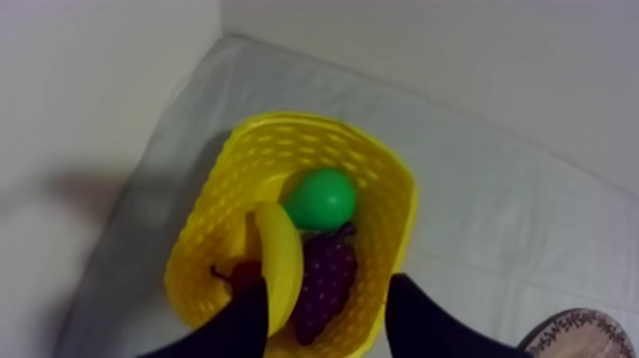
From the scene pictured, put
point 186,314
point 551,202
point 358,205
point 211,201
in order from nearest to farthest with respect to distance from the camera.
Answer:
point 186,314
point 211,201
point 358,205
point 551,202

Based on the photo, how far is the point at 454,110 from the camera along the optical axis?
48.8 centimetres

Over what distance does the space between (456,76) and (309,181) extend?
0.808ft

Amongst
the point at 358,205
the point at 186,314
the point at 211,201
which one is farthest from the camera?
the point at 358,205

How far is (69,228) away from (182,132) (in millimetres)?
185

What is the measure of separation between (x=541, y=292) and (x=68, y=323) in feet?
1.97

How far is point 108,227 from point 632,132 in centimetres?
71.4

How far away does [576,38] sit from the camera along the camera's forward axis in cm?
31.7

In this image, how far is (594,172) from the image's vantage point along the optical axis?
18.66 inches

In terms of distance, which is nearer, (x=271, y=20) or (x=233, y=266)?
(x=233, y=266)

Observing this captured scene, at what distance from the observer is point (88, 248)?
36.6 cm

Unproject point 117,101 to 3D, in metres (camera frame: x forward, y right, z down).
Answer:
(0.336, -0.211, -0.084)

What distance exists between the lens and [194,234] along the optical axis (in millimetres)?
304

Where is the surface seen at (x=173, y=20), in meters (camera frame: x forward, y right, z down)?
(0.374, -0.169, -0.188)

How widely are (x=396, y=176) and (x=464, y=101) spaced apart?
211 millimetres

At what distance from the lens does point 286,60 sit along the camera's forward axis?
0.50 m

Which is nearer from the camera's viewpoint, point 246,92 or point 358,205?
point 358,205

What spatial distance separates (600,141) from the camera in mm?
422

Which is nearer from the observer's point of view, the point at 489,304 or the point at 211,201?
the point at 211,201

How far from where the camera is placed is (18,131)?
0.21 metres

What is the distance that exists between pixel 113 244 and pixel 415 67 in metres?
0.44

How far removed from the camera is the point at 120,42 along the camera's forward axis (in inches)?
11.79

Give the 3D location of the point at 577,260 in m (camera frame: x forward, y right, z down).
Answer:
(0.424, 0.371, 0.112)
